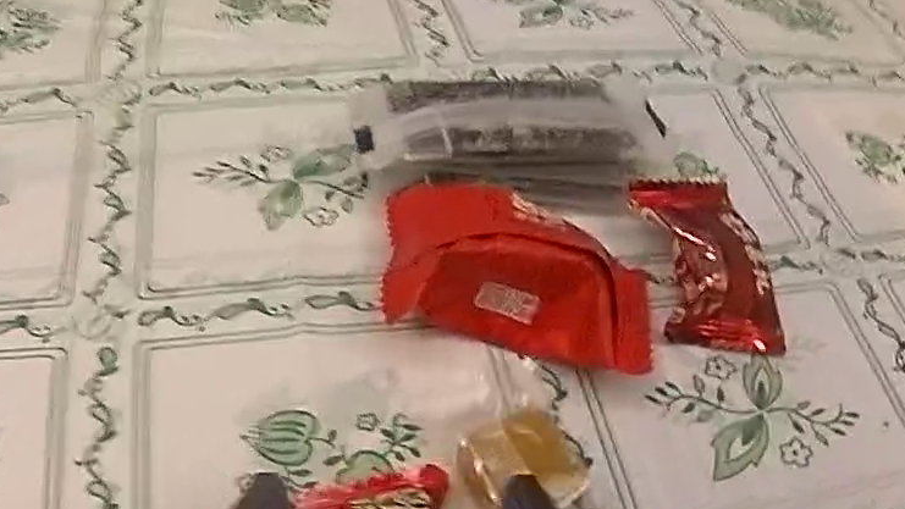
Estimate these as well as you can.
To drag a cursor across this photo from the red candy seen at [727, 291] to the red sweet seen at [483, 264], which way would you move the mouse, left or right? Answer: left
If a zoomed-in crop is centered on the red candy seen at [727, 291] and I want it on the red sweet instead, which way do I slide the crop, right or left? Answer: left
